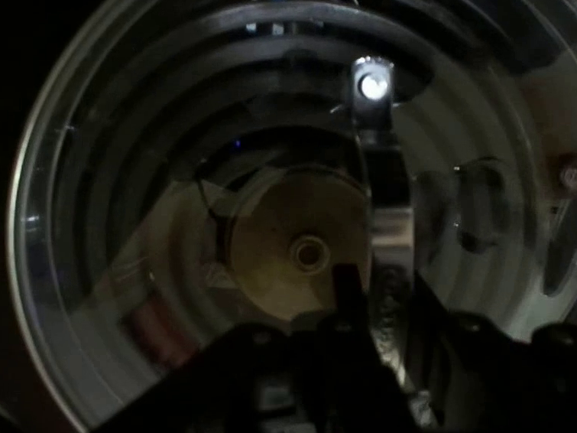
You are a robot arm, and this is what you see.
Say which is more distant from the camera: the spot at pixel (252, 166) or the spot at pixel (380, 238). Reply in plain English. Of the spot at pixel (252, 166) and the spot at pixel (380, 238), the more distant from the viewpoint is the spot at pixel (252, 166).
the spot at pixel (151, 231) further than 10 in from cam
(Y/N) N
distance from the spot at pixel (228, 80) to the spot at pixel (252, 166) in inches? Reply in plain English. The actual distance between the spot at pixel (228, 80) and the spot at pixel (252, 166) is close to 1.3 in.
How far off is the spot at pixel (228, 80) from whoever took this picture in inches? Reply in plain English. From the viewpoint of this photo, the spot at pixel (228, 80) is 8.0 in away.
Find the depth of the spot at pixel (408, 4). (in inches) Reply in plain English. The distance between the lens and the spot at pixel (408, 4) is 7.9 in.
